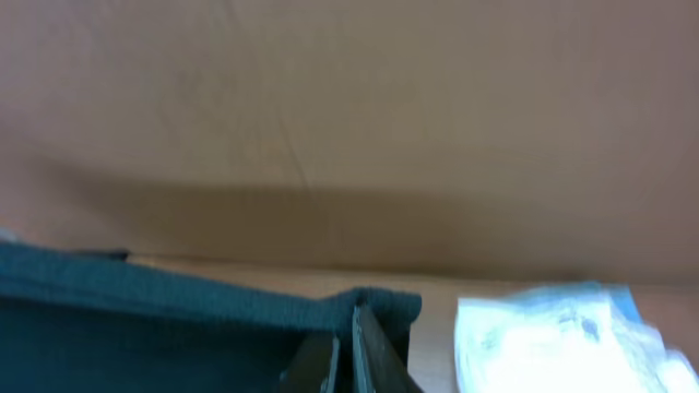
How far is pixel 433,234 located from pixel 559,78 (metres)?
0.288 m
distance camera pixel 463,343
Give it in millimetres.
474 mm
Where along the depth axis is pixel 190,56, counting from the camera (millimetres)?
344 mm
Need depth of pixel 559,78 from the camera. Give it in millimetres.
316 mm
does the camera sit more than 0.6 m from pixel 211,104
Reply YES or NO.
NO
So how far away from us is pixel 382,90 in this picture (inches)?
13.8 in
